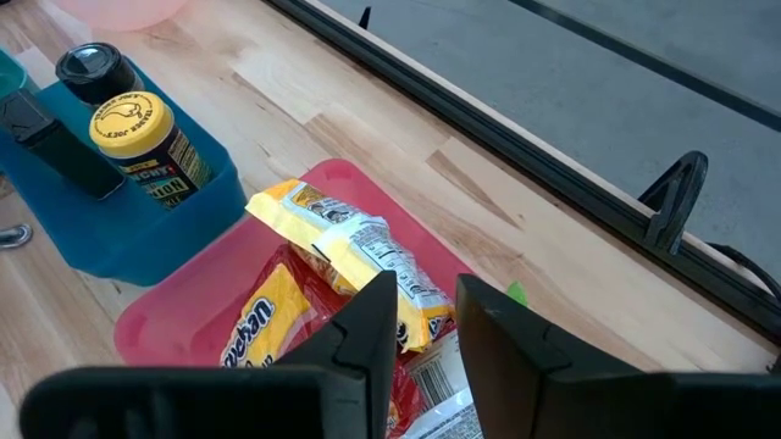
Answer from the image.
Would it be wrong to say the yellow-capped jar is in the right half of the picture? Yes
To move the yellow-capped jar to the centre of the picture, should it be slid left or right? Right
